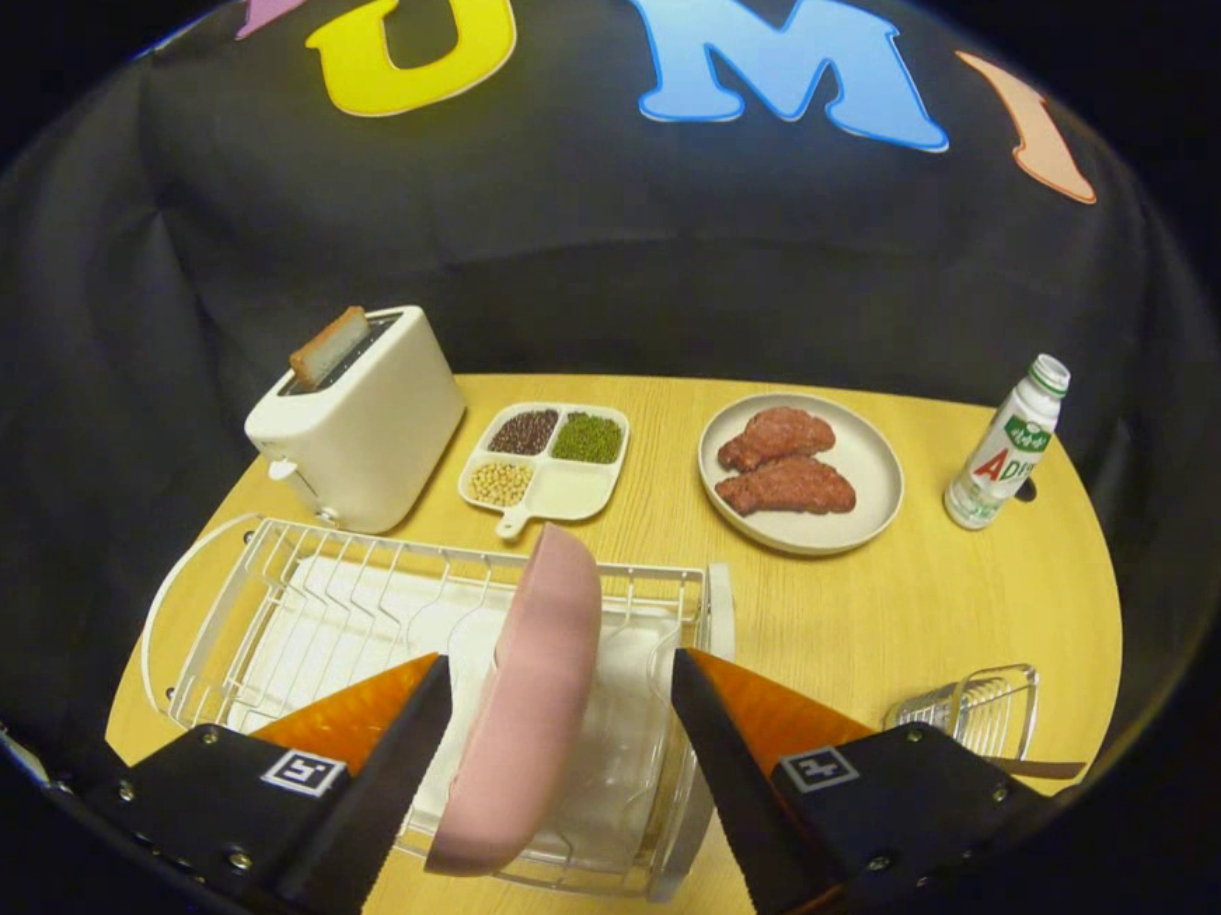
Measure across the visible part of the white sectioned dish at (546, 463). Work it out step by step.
Real span ≈ 15.9 cm
Edges: (462, 468), (619, 477)
Span in pixels = √((619 − 462)² + (477 − 468)²) = 157 px
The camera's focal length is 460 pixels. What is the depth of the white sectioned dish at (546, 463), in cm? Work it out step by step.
Depth = focal length × real span ÷ span in pixels = 460 × 15.9 ÷ 157 = 46.6 cm
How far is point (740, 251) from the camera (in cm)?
42.9
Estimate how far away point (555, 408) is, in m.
0.511
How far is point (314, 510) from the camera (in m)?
0.387
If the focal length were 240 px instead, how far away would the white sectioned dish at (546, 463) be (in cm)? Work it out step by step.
Depth = focal length × real span ÷ span in pixels = 240 × 15.9 ÷ 157 = 24.3 cm
